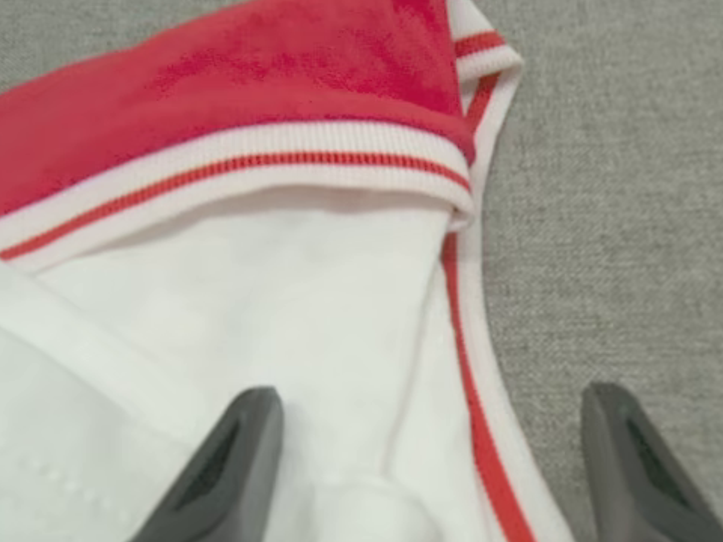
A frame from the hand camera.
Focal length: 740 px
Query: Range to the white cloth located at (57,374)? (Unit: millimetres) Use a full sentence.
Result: The white cloth located at (57,374) sits 107 mm from the camera.
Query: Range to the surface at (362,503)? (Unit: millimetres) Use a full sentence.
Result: The surface at (362,503) sits 91 mm from the camera.
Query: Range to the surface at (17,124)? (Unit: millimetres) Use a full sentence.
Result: The surface at (17,124) sits 149 mm from the camera.
